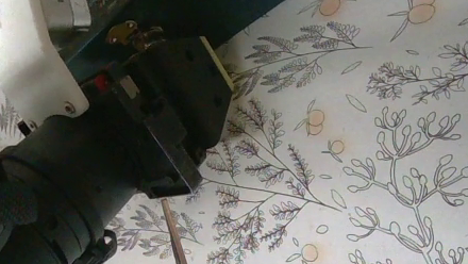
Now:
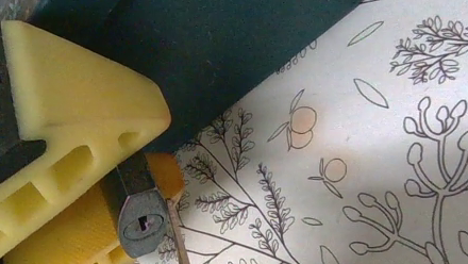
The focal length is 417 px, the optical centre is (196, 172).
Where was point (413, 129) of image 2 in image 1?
[379, 124]
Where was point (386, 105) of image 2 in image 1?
[365, 111]
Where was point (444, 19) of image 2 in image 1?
[394, 64]
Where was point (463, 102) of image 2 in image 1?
[404, 110]
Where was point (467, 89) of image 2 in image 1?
[406, 103]
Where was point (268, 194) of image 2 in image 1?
[296, 162]
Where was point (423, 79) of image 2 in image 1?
[384, 96]
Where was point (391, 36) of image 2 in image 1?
[367, 71]
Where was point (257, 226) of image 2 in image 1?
[291, 181]
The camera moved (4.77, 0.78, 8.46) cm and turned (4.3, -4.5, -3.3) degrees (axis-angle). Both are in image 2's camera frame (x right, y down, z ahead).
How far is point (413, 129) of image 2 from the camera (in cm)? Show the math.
Match in image 1: (379, 124)
Lens distortion: small
With the camera's turn undone = (379, 124) rotated by (-4.3, 4.5, 3.3) degrees = (420, 166)
Shift in y = 166 - 129 = 37 px
Pixels from centre = 166 - 172 = -6 px
Depth = (focal length * move down - pixels from centre * move ahead) / shift = (417 * 0.78 - (-6) * 8.46) / 37 = (325.26 - (-50.76)) / 37 = 376.02 / 37 = 10.2 cm
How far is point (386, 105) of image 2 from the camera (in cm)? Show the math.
Match in image 1: (365, 111)
Lens distortion: small
With the camera's turn undone = (365, 111) rotated by (-4.3, 4.5, 3.3) degrees = (405, 152)
Shift in y = 152 - 105 = 47 px
Pixels from centre = 152 - 172 = -20 px
Depth = (focal length * move down - pixels from centre * move ahead) / shift = (417 * 0.78 - (-20) * 8.46) / 47 = (325.26 - (-169.2)) / 47 = 494.46 / 47 = 10.5 cm
